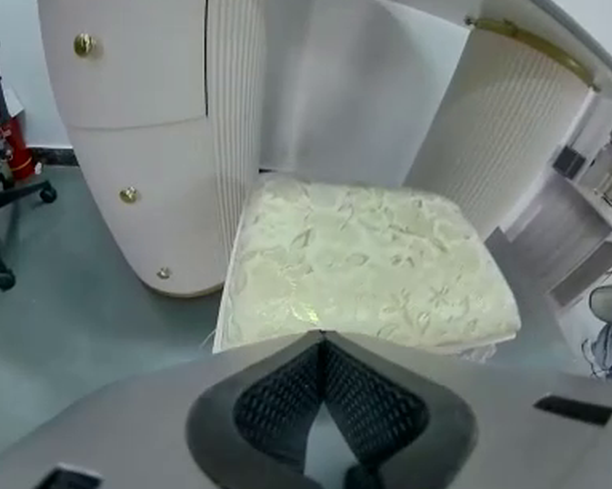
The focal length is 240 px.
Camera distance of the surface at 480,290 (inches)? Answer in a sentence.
The estimated depth of the surface at 480,290 from the camera is 10.9in.
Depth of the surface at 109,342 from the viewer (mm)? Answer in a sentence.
The depth of the surface at 109,342 is 507mm.
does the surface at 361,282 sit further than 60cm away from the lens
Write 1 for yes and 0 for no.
0
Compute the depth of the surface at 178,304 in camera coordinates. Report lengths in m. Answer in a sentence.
Relative to the camera, the surface at 178,304 sits at a depth of 0.603m.
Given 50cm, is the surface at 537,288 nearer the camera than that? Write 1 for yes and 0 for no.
0
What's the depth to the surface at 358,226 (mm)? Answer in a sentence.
The surface at 358,226 lies at roughly 294mm from the camera.
